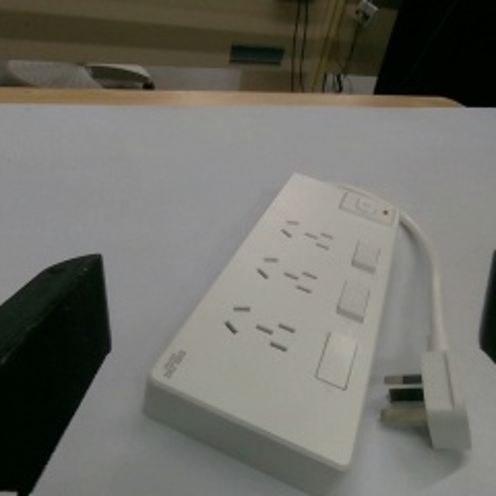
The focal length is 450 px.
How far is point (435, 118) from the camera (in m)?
0.599
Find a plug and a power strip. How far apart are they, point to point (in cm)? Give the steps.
Plug: pixel (426, 397), depth: about 19.0 cm
Power strip: pixel (259, 377), depth: about 18.8 cm
Offset across the image: about 7.2 cm
Depth offset = 19.0 - 18.8 = 0.2 cm
Straight-line distance = sqrt(offset across the image^2 + depth offset^2) = sqrt(7.2^2 + 0.2^2) = 7.2 cm
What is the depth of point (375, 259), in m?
0.269
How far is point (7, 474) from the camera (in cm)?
6.4
